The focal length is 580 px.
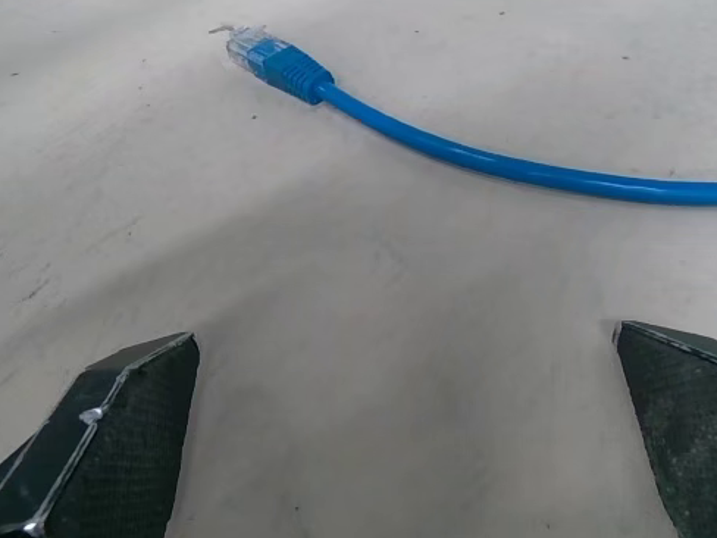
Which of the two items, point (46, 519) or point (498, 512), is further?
point (498, 512)

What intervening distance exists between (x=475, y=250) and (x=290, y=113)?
2.72 inches

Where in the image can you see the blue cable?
(510,166)

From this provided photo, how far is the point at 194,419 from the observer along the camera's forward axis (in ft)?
0.34

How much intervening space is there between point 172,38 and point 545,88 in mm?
119

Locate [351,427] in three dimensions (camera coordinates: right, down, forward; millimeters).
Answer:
(-1, 27, 98)

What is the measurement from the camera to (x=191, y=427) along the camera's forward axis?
102mm

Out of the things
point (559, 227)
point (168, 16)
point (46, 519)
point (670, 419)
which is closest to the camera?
point (46, 519)

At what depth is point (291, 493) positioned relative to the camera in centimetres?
9.2

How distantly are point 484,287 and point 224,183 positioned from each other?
0.07m

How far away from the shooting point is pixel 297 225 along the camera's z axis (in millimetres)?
129

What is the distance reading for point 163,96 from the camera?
0.561 feet

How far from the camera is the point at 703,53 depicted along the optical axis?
0.15 metres

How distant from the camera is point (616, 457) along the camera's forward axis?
0.09 meters

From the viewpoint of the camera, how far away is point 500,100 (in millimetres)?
149

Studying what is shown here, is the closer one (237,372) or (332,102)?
(237,372)

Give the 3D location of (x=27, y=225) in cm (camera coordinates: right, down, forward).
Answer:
(-7.9, -1.0, 13.7)
